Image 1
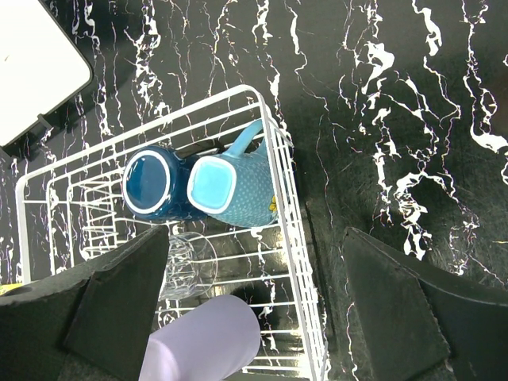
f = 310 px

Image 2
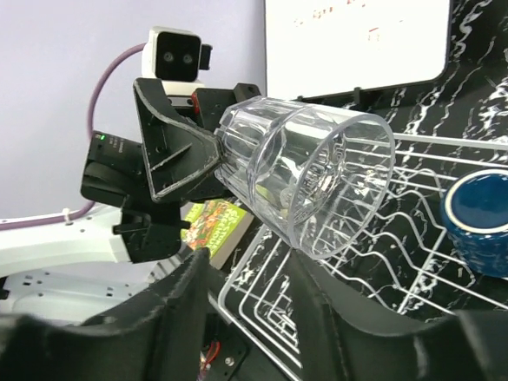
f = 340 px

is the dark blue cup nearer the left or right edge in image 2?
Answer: right
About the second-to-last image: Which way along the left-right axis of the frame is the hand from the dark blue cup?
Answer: right
